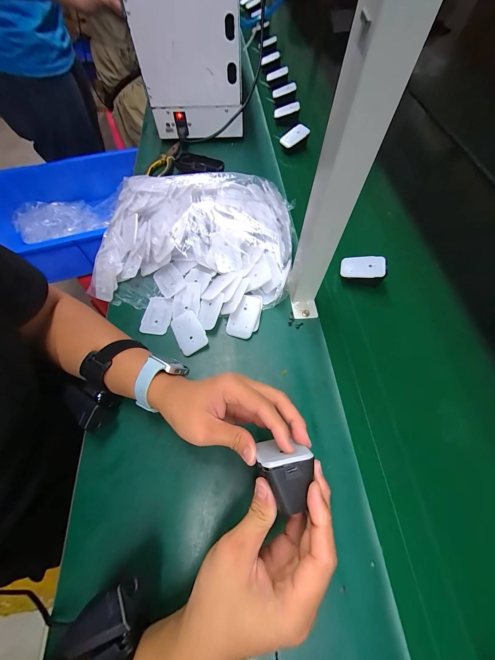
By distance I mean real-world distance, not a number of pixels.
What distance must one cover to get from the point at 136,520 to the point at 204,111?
807 millimetres

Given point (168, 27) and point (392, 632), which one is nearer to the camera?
point (392, 632)

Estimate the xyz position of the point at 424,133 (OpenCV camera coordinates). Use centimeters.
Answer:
(80.2, -89.1, 113.7)

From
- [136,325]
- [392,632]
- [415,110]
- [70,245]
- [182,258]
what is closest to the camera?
[392,632]

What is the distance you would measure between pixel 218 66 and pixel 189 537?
83.7cm

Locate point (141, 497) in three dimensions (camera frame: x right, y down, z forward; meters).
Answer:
(-0.128, 0.201, 0.301)

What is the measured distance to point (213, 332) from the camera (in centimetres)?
39.9

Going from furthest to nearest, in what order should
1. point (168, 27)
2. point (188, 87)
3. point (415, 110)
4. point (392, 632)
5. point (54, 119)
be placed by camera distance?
point (415, 110), point (54, 119), point (188, 87), point (168, 27), point (392, 632)

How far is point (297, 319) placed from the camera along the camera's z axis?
0.40 metres

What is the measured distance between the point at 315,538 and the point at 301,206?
663 millimetres

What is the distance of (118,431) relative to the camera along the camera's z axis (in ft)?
1.10

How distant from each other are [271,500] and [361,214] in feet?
2.18

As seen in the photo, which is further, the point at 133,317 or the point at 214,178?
the point at 214,178

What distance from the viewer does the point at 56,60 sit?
719 mm

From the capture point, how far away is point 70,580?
0.840ft

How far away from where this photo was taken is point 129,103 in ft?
3.84

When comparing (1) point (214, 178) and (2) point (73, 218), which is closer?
(1) point (214, 178)

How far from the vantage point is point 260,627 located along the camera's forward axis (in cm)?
16.3

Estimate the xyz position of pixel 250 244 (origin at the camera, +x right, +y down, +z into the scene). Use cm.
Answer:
(0.5, -14.4, 42.3)

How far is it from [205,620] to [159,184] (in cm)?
57.4

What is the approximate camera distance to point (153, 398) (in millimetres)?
281

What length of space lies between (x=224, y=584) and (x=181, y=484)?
145 mm

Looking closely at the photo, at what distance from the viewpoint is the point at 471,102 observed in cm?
90.2
